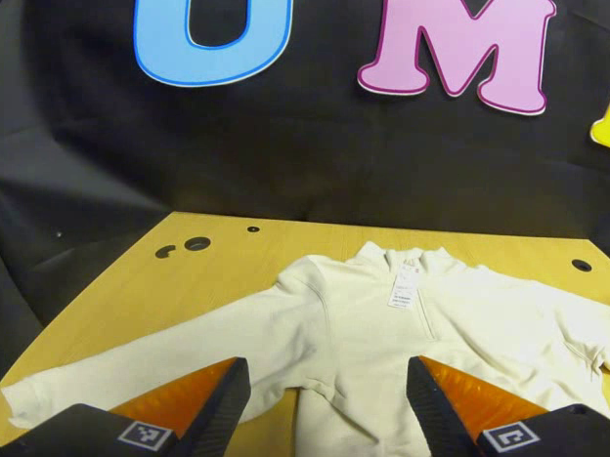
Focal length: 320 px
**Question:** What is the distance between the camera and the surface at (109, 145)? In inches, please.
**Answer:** 24 in

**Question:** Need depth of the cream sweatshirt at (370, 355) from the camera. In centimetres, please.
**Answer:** 33 cm

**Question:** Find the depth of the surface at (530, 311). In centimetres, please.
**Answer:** 37 cm

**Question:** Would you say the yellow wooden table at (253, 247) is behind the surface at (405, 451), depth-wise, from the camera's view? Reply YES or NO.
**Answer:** YES

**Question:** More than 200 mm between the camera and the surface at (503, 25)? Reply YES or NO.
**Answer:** YES

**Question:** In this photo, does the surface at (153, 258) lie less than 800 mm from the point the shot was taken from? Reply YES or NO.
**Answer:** YES

